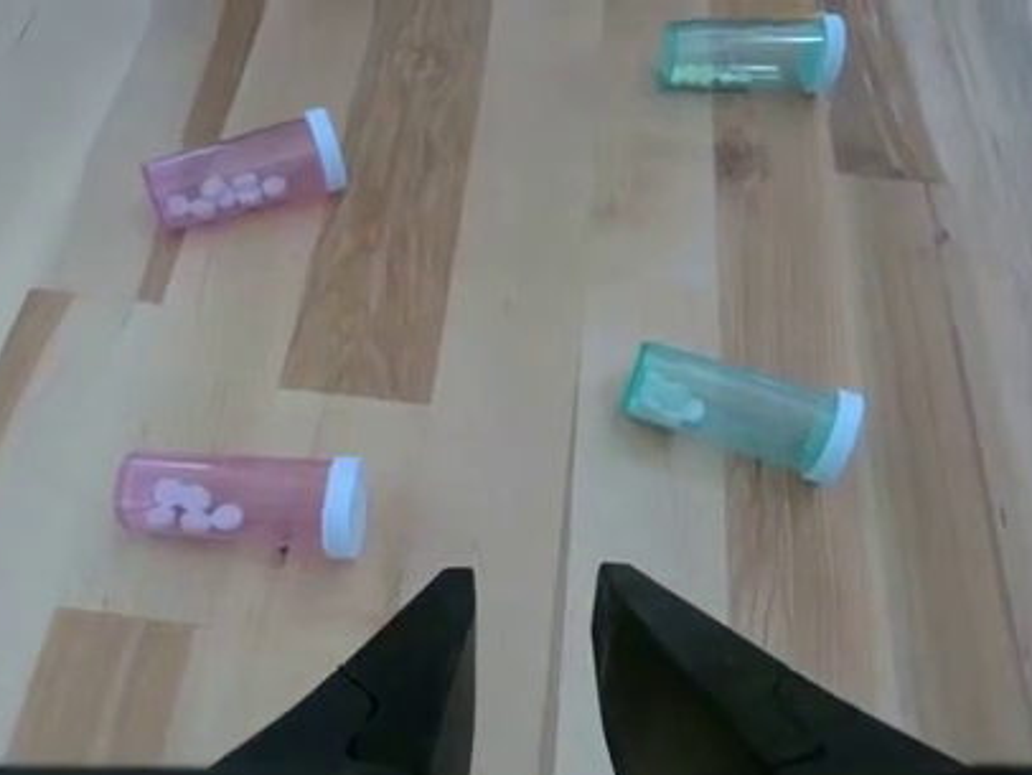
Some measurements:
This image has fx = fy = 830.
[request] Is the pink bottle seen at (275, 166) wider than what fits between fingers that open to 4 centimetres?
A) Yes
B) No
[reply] B
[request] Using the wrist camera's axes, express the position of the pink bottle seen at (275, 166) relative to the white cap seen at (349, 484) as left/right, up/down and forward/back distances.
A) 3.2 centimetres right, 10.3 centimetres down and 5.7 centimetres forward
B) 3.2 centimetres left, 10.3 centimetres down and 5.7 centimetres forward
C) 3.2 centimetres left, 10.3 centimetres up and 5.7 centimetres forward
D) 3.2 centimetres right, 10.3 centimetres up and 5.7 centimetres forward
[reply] C
